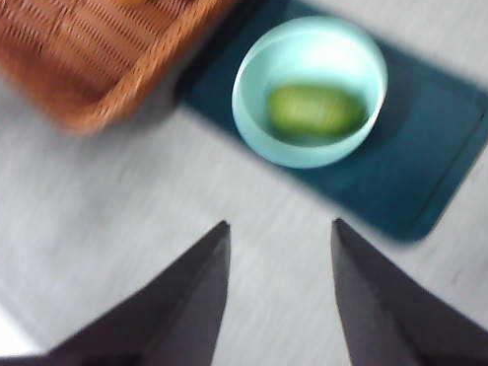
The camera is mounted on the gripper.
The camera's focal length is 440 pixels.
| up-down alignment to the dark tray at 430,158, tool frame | Down 8.6 cm. |
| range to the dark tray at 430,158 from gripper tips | 27.8 cm. |
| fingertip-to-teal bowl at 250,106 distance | 25.5 cm. |
